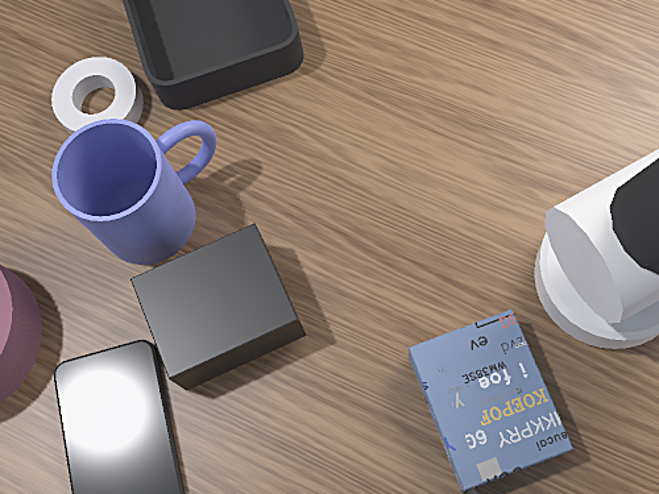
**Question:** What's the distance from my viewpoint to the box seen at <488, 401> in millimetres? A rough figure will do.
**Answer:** 545

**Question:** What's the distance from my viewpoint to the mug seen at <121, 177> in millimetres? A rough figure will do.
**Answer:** 631

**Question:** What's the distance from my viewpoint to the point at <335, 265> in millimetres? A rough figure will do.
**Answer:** 613

